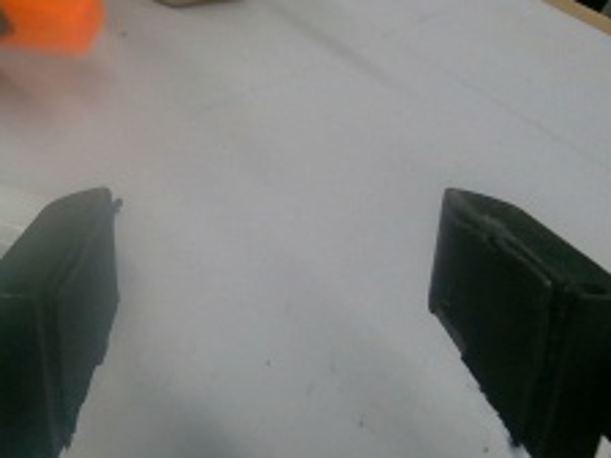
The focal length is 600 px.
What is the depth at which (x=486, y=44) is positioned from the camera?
325 mm

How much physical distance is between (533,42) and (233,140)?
0.214 meters

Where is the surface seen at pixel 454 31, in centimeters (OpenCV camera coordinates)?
(7.8, -10.6, 32.6)

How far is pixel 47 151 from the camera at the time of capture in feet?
0.586

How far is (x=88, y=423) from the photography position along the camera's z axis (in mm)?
126

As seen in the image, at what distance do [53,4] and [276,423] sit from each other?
0.138 m

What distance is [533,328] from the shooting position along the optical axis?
80mm

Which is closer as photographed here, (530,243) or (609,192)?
(530,243)

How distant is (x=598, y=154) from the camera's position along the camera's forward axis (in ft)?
0.898

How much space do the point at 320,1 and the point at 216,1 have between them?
6.0cm

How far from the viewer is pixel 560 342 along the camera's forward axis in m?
0.076

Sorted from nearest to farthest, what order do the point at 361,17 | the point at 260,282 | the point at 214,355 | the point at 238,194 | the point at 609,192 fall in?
the point at 214,355 → the point at 260,282 → the point at 238,194 → the point at 609,192 → the point at 361,17

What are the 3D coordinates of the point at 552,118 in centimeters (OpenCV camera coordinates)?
(11.1, -5.1, 28.5)

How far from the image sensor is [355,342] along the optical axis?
6.45 inches

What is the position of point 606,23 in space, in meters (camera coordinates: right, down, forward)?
(0.216, -0.150, 0.456)

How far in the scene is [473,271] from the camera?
0.092 meters

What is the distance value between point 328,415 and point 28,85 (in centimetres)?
15.0

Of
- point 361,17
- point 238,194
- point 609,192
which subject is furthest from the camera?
point 361,17

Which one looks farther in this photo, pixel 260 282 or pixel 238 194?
pixel 238 194

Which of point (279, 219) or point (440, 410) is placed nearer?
point (440, 410)

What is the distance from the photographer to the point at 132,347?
0.465ft

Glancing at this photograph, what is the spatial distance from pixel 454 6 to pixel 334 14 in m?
0.087
